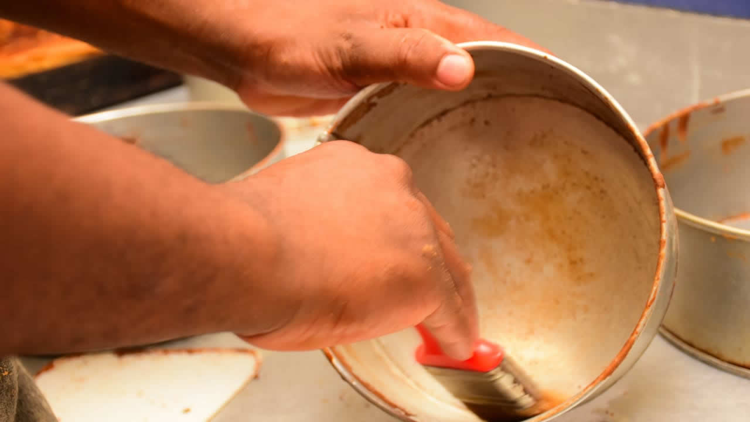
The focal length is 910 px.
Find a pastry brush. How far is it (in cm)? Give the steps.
Pixel: (479, 377)
Opposite edges: (418, 349), (536, 402)
Span in the image = √((536 - 418)² + (402 - 349)²) = 129 px
Real span ≈ 6.2 cm
Distance from the camera = focal length × real span / span in the image = 910 × 6.2 / 129 = 43.7 cm
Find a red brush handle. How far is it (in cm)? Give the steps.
Pixel: (442, 360)
Opposite edges: (417, 349), (501, 360)
Span in the image = √((501 - 417)² + (360 - 349)²) = 85 px
Real span ≈ 4.1 cm
Distance from the camera = focal length × real span / span in the image = 910 × 4.1 / 85 = 43.9 cm
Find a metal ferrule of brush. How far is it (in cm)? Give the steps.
Pixel: (489, 386)
Opposite edges: (425, 366), (537, 395)
Span in the image = √((537 - 425)² + (395 - 366)²) = 116 px
Real span ≈ 5.5 cm
Distance from the camera = focal length × real span / span in the image = 910 × 5.5 / 116 = 43.1 cm
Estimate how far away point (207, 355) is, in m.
0.520
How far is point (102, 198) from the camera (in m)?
0.281
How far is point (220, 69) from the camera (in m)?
0.487
